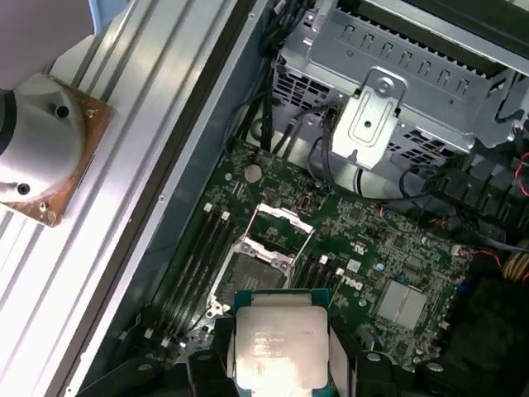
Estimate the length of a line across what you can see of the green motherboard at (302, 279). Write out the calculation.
True size ≈ 30.3 cm
Endpoints: (187, 228), (435, 339)
Size in pixels = √((435 − 187)² + (339 − 228)²) = 272 px
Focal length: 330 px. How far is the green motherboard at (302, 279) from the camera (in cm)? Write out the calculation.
Depth = focal length × true size ÷ size in pixels = 330 × 30.3 ÷ 272 = 36.8 cm
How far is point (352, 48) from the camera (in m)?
0.291
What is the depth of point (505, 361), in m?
0.277
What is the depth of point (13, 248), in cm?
38.4
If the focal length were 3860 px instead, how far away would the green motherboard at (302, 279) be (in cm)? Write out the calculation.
Depth = focal length × true size ÷ size in pixels = 3860 × 30.3 ÷ 272 = 430.0 cm
